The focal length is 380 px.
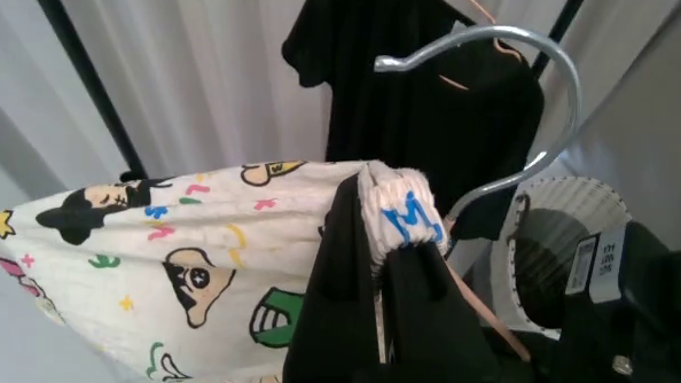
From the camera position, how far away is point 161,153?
4.400 ft

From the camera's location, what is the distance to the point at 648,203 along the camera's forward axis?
143.4 centimetres

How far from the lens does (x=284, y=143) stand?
1.295m

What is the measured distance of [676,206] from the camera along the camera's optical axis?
134.6 cm

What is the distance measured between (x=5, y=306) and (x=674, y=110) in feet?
7.667

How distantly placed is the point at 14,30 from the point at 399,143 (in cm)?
91.2

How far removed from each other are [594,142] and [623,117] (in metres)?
0.153

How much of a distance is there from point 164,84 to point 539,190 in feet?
3.808

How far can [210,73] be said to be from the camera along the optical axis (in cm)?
110.6

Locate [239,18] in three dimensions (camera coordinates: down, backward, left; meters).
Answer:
(-0.465, -0.995, 0.274)

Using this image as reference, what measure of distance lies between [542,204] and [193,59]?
1.134m

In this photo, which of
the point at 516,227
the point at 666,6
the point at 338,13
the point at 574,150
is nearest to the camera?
the point at 338,13

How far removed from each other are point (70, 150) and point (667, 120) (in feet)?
6.678

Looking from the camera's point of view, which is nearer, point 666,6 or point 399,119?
point 399,119

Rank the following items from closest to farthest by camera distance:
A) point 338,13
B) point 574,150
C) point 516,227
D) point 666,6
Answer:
point 338,13 → point 516,227 → point 666,6 → point 574,150

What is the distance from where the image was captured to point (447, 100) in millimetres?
588

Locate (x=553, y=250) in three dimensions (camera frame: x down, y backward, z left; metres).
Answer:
(0.198, -1.251, -0.712)

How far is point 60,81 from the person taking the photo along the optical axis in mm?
956

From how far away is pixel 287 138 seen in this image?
127.3cm

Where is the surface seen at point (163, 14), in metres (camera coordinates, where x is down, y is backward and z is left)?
(-0.469, -0.970, 0.469)

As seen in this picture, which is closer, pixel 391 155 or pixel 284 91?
pixel 391 155

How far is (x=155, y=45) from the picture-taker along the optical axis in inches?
40.83

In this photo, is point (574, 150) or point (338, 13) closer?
point (338, 13)
